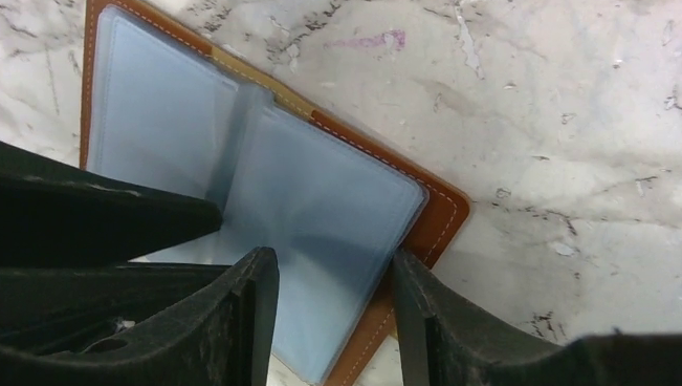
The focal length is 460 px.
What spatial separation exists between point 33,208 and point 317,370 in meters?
0.114

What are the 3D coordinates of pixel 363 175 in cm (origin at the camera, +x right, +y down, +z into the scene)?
(0.7, -0.5, 14.5)

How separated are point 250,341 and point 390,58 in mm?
86

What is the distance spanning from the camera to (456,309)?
91 millimetres

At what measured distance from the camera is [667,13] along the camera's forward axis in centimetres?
10.0

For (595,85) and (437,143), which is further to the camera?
(437,143)

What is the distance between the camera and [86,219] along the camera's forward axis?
5.50 inches

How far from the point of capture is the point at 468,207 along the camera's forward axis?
13.7cm

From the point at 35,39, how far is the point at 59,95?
26mm

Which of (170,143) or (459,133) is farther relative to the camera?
(170,143)

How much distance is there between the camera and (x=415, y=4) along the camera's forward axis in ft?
0.410

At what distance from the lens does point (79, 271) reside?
11.6cm

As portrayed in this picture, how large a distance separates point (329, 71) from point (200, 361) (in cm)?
9.7

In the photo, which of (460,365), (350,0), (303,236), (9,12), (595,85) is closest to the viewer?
(460,365)

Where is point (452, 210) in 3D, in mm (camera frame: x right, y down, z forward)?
(34, 5, 139)

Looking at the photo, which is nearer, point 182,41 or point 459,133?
point 459,133

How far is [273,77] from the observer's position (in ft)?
0.503

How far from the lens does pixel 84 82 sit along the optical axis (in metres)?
0.196

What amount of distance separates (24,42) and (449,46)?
0.194 m

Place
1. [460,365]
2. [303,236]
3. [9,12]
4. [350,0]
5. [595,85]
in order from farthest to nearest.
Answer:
1. [9,12]
2. [303,236]
3. [350,0]
4. [595,85]
5. [460,365]

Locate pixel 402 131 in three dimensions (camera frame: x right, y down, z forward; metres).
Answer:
(0.019, -0.019, 0.139)

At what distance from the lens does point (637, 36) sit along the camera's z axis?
10.4cm

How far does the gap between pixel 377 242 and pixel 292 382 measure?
9.4 cm
